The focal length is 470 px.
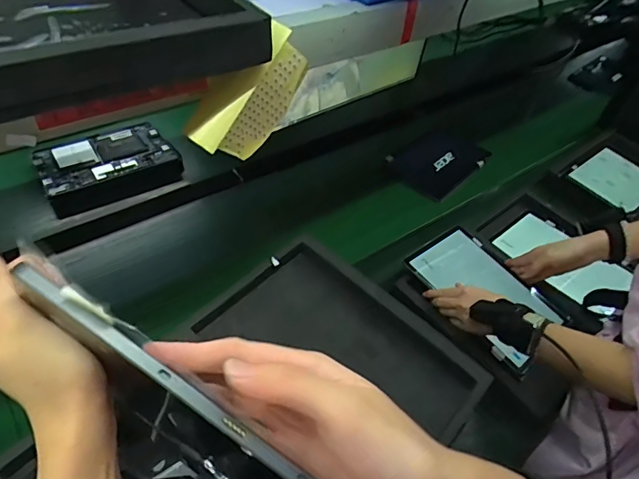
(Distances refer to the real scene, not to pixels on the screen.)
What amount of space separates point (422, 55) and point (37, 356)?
49.07 inches

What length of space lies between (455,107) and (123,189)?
83.1 centimetres

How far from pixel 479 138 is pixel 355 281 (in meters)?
0.733

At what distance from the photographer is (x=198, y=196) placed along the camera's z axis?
1.075 meters

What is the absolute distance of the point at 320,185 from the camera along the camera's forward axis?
152.1cm

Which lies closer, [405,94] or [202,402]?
[202,402]

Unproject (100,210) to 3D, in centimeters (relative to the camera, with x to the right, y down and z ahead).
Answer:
(-44.7, -5.8, 95.9)

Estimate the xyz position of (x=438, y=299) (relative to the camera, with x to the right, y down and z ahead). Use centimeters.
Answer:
(19.2, 9.6, 75.8)

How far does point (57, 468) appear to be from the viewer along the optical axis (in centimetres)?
23.4

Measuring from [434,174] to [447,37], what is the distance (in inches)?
13.91

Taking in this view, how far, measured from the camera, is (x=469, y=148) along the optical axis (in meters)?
1.178

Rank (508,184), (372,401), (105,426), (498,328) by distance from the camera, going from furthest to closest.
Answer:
(508,184), (498,328), (105,426), (372,401)

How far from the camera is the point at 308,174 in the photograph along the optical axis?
5.022 ft

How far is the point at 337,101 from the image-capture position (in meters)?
1.107

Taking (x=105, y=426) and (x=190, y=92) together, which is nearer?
(x=105, y=426)

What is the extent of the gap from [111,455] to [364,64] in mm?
1026

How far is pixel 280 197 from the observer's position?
1.583m

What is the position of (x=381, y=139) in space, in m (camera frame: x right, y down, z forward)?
(0.188, -0.303, 1.430)

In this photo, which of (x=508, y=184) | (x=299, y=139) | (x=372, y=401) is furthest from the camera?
(x=299, y=139)

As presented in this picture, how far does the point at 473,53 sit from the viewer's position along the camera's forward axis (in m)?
1.121

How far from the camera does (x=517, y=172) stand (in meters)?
1.046

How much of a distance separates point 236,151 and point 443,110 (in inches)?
35.06

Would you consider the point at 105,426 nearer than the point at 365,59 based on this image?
Yes
